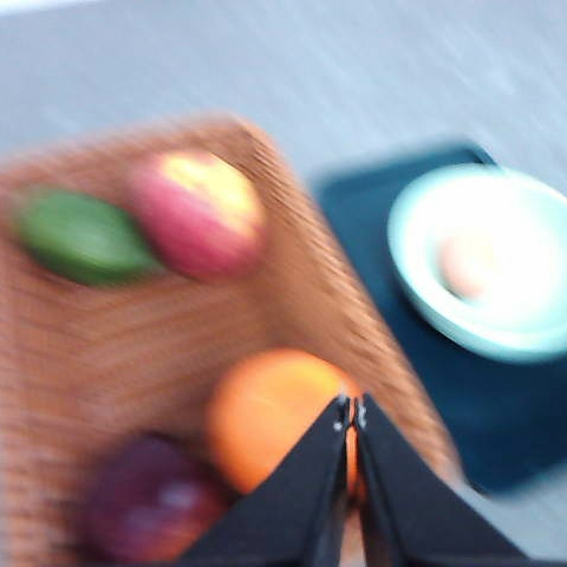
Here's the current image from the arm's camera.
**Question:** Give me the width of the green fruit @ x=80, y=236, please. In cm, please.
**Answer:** Roughly 5.4cm.

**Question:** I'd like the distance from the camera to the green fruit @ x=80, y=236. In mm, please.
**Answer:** Looks like 322mm.

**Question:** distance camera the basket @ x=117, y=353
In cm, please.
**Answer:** Roughly 33.4cm from the viewpoint.

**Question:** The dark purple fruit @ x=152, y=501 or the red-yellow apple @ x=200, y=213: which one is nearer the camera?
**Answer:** The dark purple fruit is nearer the lens.

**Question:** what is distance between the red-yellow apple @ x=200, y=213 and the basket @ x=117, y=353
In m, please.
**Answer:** Best guess: 0.103m.

